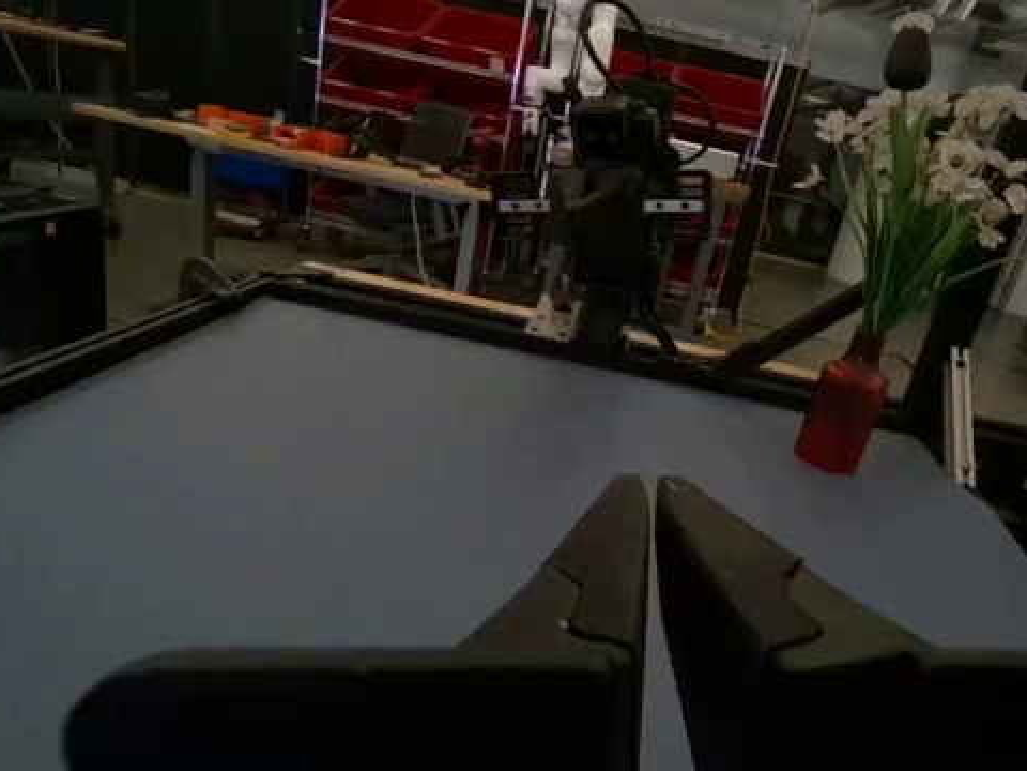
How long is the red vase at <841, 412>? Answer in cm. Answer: About 12.6 cm.
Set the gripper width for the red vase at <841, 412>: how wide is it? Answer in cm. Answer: About 5.6 cm.
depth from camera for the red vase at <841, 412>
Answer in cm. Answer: About 60.6 cm.
